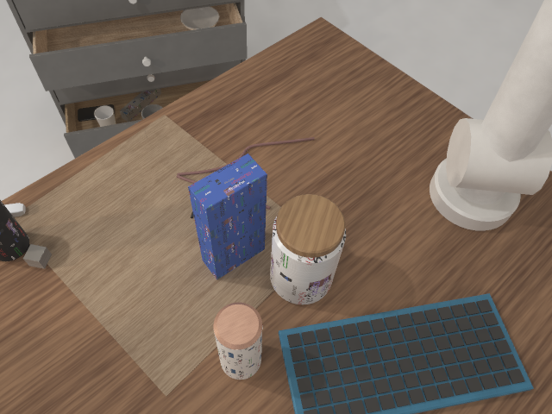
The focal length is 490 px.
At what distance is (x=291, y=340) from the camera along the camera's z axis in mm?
640

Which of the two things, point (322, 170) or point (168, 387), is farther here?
point (322, 170)

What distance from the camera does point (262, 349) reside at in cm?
64.8

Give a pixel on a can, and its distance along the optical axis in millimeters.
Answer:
(239, 340), 518 millimeters

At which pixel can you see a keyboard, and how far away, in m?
[403, 360], 0.631 m

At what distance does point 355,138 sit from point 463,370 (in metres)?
0.411

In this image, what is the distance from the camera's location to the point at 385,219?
0.767 metres

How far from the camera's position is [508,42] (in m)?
2.340

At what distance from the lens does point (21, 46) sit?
221.5 cm

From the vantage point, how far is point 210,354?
0.642 m

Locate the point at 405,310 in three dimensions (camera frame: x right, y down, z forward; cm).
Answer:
(17.6, 14.1, 67.1)

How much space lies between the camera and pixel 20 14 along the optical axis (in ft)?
4.840

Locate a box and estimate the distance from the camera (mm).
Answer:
(230, 215), 588 mm

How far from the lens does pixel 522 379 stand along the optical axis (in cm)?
62.4

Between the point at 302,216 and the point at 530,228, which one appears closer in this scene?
the point at 302,216

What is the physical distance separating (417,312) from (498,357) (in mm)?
111

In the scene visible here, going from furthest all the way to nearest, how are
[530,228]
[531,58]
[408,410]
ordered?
[530,228] > [408,410] > [531,58]

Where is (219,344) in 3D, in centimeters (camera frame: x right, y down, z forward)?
(-6.1, 14.9, 53.0)

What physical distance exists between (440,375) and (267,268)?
0.874 feet

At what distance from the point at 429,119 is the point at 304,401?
21.46 inches
